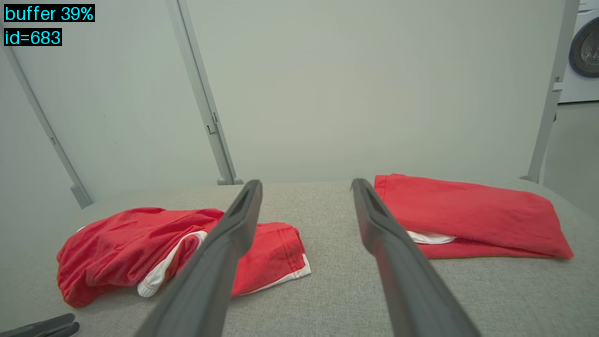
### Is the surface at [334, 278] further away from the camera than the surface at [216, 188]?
no

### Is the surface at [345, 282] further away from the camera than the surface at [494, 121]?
no

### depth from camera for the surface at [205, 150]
about 84.2 centimetres

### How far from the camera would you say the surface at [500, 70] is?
about 50.2 centimetres

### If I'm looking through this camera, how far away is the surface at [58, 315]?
about 25.9 centimetres

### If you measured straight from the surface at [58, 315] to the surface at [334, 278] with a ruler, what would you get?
about 33.3 centimetres

